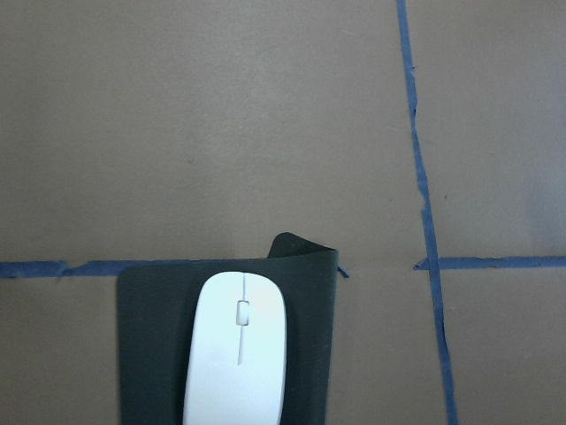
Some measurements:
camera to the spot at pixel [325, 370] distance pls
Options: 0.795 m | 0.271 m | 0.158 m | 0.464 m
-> 0.271 m
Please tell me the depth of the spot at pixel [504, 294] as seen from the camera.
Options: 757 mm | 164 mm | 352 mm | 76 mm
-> 352 mm
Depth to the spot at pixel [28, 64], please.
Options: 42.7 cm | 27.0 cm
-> 27.0 cm
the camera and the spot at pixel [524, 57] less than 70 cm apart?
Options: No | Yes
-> Yes
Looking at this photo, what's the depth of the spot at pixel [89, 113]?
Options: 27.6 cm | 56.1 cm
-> 27.6 cm
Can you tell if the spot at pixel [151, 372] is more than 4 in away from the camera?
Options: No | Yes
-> Yes
